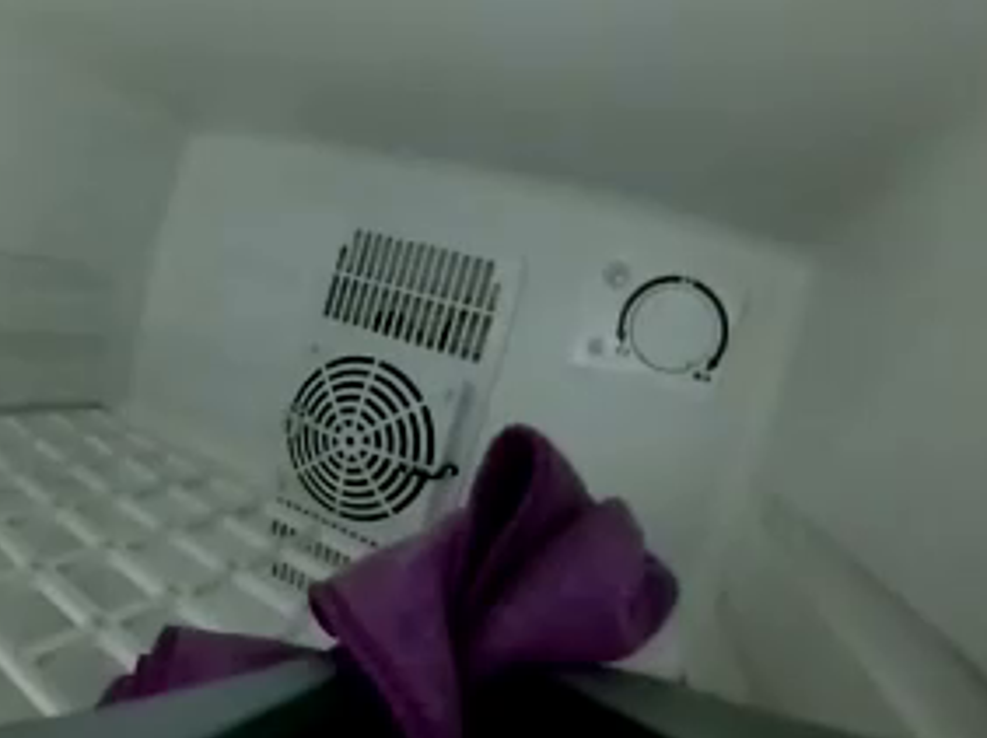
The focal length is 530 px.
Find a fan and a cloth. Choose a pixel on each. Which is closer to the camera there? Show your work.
Fan: at (365, 431), depth ≈ 24.5 cm
Cloth: at (502, 578), depth ≈ 9.8 cm
Compare the depths: 9.8 < 24.5
Answer: cloth
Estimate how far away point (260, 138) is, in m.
0.269
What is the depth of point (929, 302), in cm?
9.6
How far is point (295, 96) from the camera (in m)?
0.201
